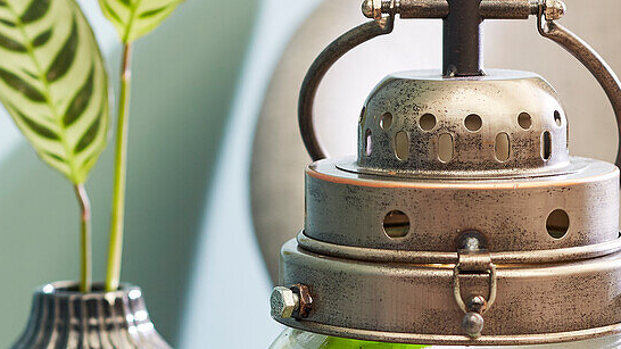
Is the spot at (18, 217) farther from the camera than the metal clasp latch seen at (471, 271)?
Yes.
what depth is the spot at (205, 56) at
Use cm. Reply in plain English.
The spot at (205, 56) has a depth from the camera of 113.1 cm.
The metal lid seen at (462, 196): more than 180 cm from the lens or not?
No.
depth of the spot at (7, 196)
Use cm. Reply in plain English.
From the viewpoint of this photo, the spot at (7, 196) is 104.6 cm away.
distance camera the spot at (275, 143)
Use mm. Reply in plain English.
In this image, the depth of the spot at (275, 143) is roughly 1055 mm.
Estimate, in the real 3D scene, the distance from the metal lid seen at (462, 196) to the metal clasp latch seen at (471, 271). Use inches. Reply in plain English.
The 3D distance between the metal lid seen at (462, 196) and the metal clasp latch seen at (471, 271) comes to 0.9 in.
